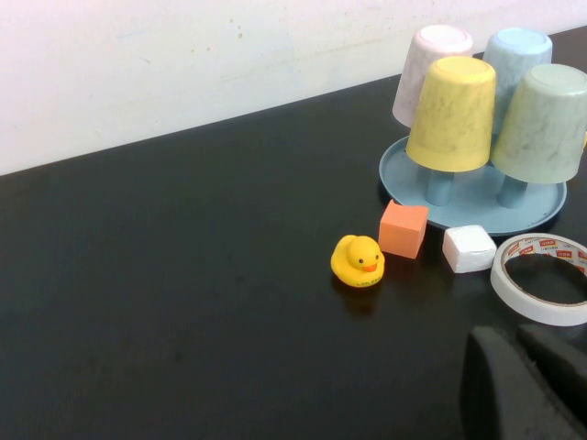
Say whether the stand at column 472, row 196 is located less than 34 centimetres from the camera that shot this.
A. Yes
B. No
B
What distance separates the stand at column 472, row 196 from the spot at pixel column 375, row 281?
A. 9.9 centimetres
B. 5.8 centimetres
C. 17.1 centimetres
C
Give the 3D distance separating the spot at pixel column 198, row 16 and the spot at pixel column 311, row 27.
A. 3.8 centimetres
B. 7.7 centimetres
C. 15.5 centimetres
C
